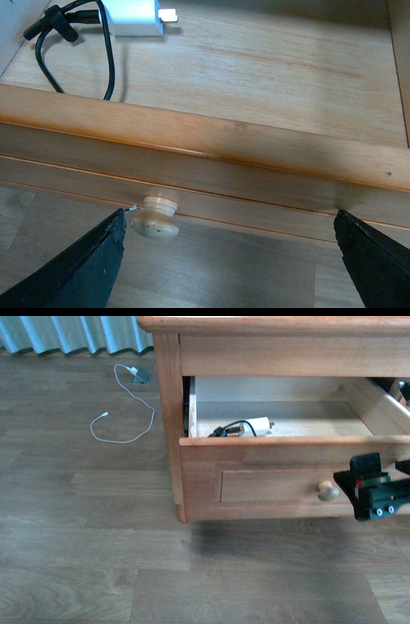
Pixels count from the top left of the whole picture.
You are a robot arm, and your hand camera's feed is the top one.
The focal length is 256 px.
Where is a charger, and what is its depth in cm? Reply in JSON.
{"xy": [131, 15], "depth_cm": 19.0}
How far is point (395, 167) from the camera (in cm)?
7.8
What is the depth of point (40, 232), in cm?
46.4
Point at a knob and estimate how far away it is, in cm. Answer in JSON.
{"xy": [155, 219], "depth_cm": 10.7}
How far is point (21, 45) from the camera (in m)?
0.211
